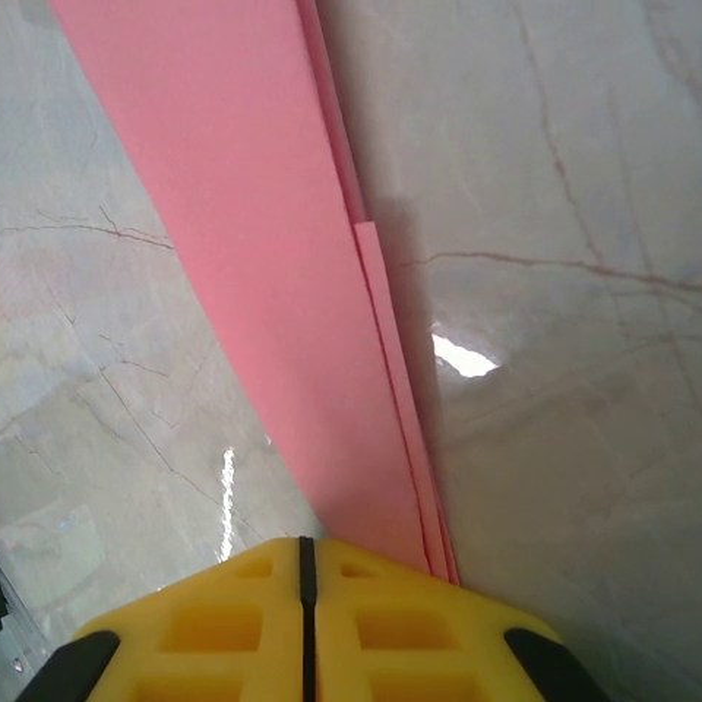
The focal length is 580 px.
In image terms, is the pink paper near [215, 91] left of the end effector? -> Yes.
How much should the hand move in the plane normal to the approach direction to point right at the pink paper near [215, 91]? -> 1.3 centimeters left; 7.0 centimeters up.
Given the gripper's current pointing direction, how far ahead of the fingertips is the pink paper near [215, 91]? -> 1.4 centimeters.
